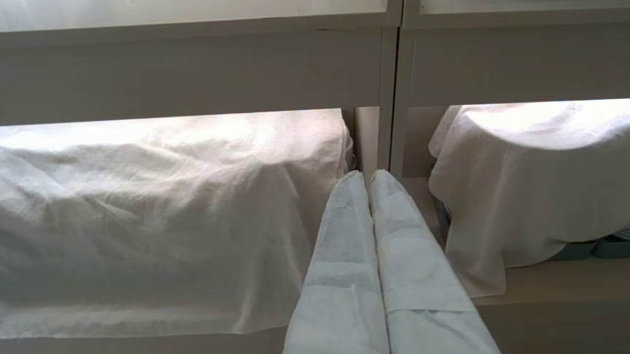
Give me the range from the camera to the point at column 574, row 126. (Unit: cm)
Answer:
It's roughly 72.0cm from the lens.
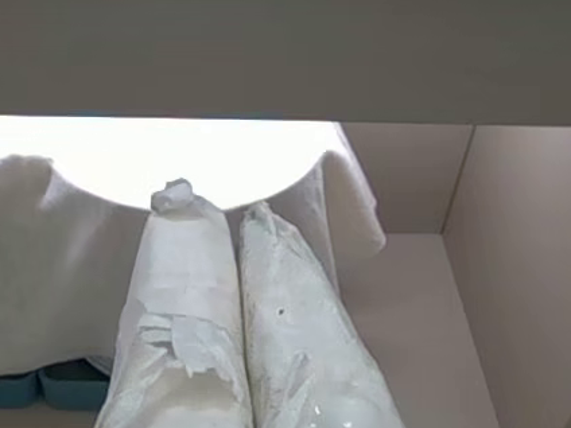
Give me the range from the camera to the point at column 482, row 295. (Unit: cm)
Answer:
It's roughly 89.5cm from the lens.
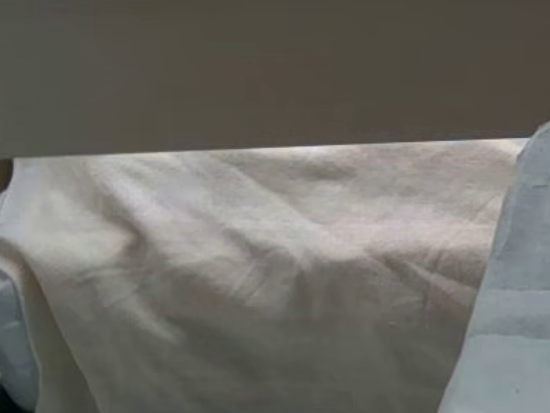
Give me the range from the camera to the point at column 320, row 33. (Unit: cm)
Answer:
It's roughly 38.1cm from the lens.
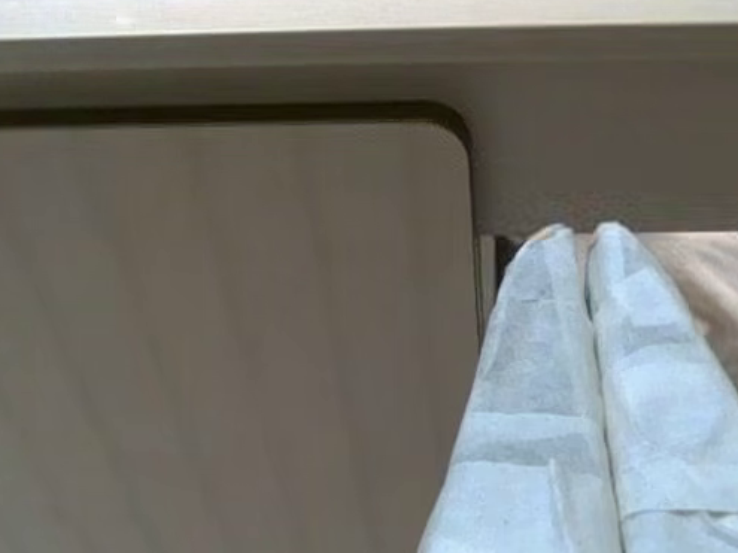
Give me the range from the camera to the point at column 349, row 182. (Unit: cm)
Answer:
It's roughly 39.9cm from the lens.
